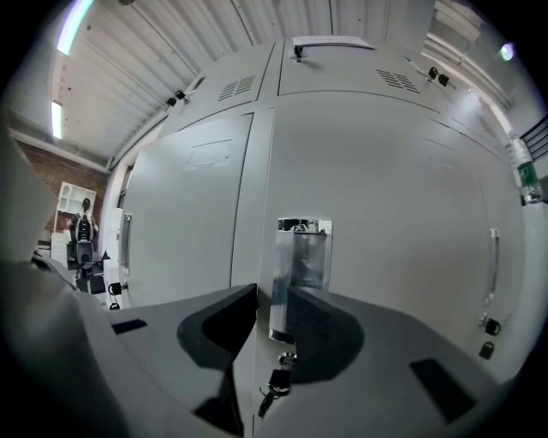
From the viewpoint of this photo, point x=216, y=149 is 6 in away.
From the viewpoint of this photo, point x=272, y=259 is 4 in away.
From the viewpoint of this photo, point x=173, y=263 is 5 in away.
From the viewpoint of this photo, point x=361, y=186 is 4 in away.
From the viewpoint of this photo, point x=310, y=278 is 4 in away.
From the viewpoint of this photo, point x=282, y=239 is 5 in away.
